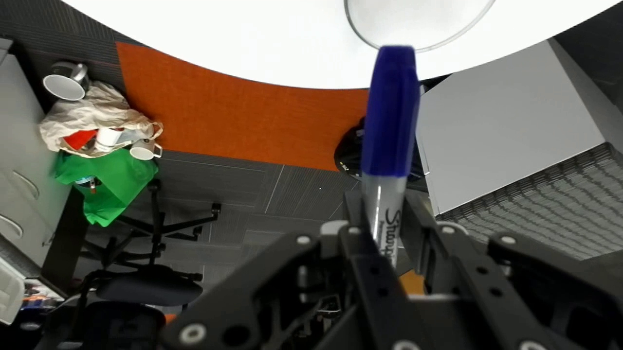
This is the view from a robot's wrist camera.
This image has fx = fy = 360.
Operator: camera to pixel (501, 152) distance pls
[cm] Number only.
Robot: 105.7
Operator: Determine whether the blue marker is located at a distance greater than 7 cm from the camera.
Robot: Yes
